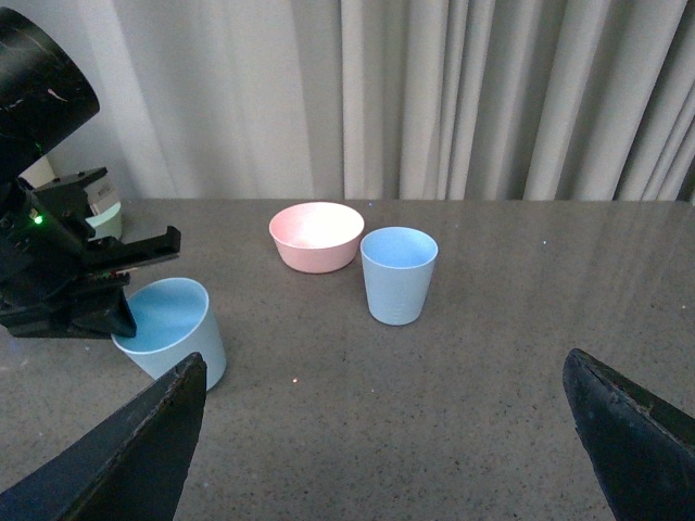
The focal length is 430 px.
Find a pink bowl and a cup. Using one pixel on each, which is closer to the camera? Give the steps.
Pink bowl: at (315, 233), depth: about 60.5 cm
Cup: at (399, 255), depth: about 47.5 cm
Depths: 47.5 < 60.5
Closer: cup
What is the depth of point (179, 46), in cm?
60.5
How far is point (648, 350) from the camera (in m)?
0.425
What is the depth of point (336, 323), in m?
0.462
